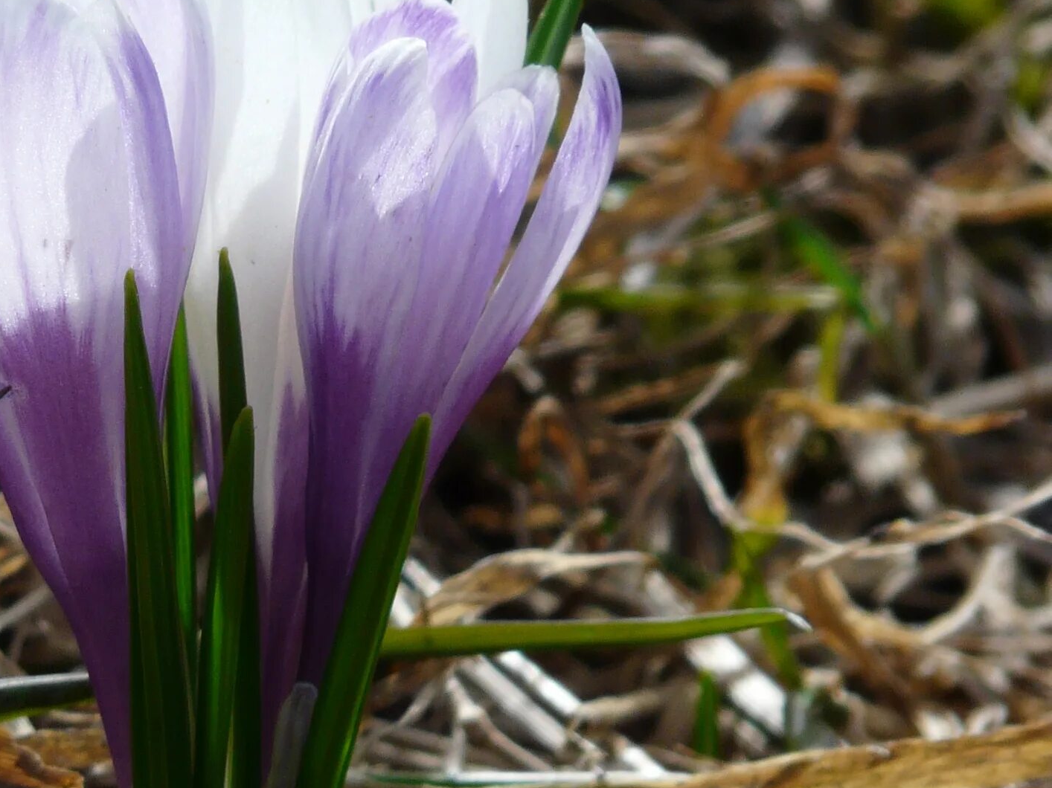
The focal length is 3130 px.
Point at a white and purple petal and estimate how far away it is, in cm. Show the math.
Location: (544, 233)
Endpoints: (450, 438), (615, 73)
Span in the image = √((615 − 450)² + (438 − 73)²) = 401 px
Physical span ≈ 2.3 cm
Depth = focal length × physical span ÷ span in the image = 3130 × 2.3 ÷ 401 = 18.0 cm
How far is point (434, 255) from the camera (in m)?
0.178
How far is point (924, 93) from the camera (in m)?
0.314
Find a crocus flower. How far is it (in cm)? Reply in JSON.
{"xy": [35, 218], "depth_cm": 17.6}
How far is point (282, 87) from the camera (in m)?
0.182
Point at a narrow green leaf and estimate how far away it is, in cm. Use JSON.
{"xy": [158, 688], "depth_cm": 18.2}
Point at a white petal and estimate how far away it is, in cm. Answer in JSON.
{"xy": [249, 166], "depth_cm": 18.3}
